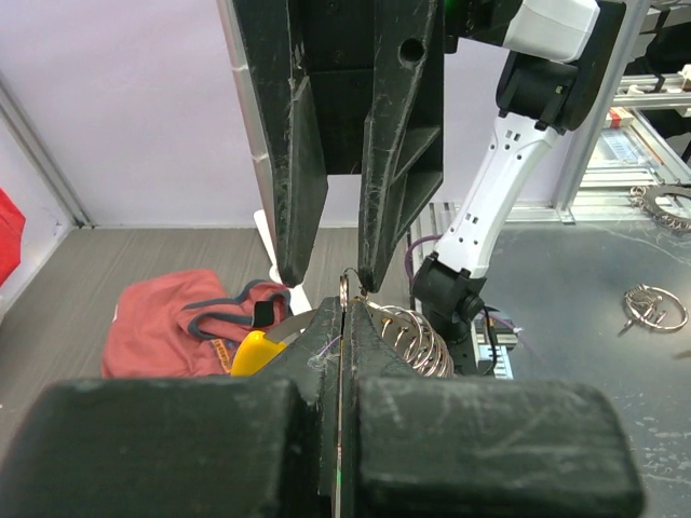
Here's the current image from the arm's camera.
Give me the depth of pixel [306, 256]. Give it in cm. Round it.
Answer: About 16 centimeters.
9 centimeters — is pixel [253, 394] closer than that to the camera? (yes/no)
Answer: Yes.
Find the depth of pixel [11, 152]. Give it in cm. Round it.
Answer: About 77 centimeters.
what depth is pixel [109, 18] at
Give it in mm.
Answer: About 644 millimeters.
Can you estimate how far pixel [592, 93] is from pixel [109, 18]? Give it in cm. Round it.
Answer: About 68 centimeters.
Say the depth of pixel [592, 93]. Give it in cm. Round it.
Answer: About 43 centimeters.
